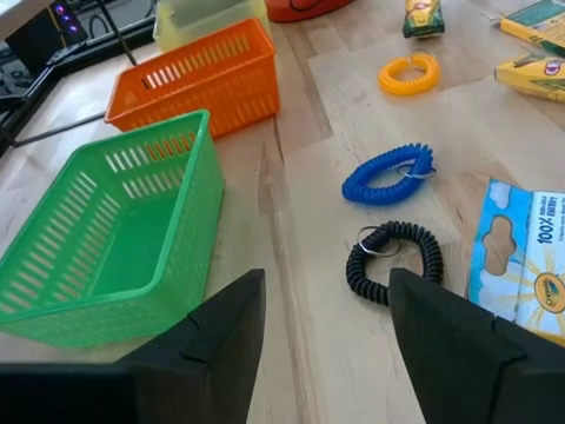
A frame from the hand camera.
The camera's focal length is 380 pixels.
> If this photo were mirrored left to right, would the green tray located at 97,280 end up on the right half?
yes
> Turned upside down by a half turn, would the image show the green tray located at 97,280 in its right half?
yes
